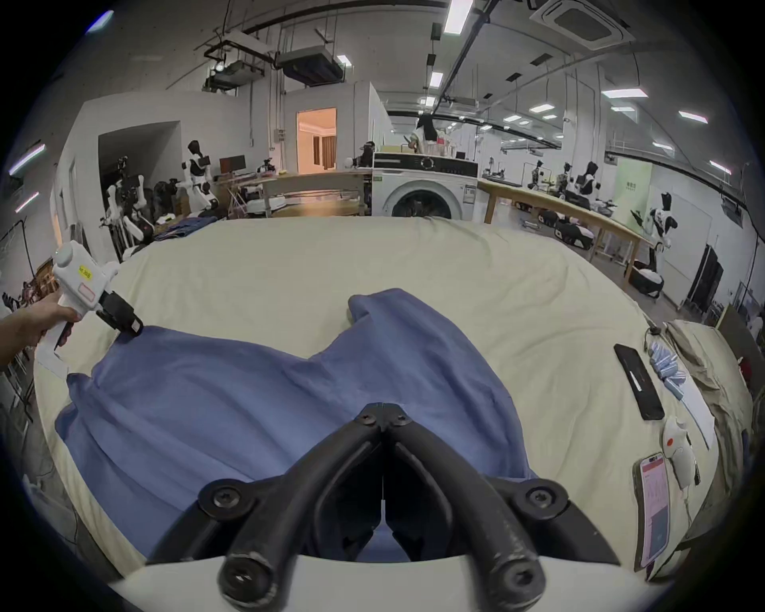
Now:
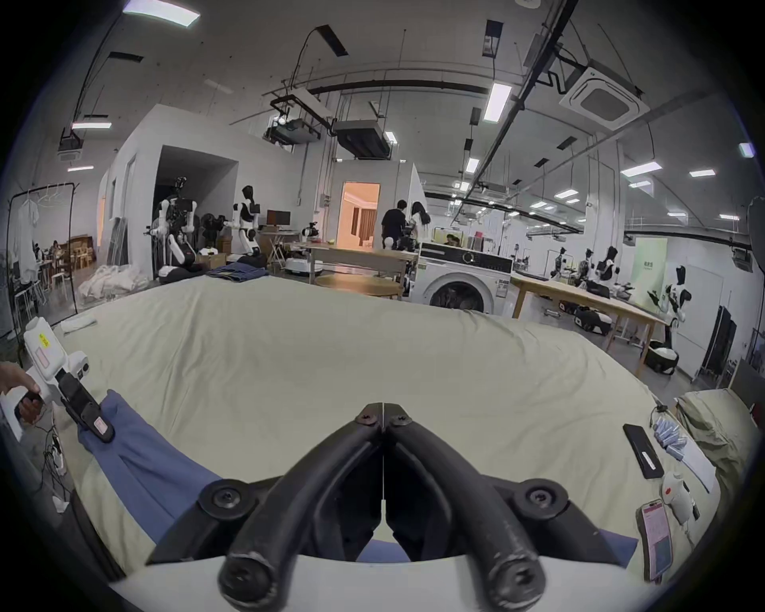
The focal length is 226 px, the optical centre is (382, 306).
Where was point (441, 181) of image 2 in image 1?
[404, 98]
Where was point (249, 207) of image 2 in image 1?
[198, 162]
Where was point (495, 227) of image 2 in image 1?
[468, 142]
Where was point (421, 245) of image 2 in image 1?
[374, 156]
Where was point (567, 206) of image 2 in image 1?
[543, 122]
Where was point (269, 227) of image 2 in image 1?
[225, 175]
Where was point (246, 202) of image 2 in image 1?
[194, 157]
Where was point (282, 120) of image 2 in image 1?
[220, 66]
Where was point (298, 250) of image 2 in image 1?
[255, 190]
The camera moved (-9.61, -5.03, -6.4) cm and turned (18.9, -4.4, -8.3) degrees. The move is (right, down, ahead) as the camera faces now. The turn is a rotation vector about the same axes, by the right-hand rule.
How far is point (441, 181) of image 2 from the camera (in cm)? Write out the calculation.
In image 1: (404, 98)
Lens distortion: too large to triangulate
Estimated depth ≈ 775.1 cm
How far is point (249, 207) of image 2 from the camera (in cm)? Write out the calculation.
In image 1: (198, 162)
Lens distortion: too large to triangulate
Estimated depth ≈ 309.1 cm
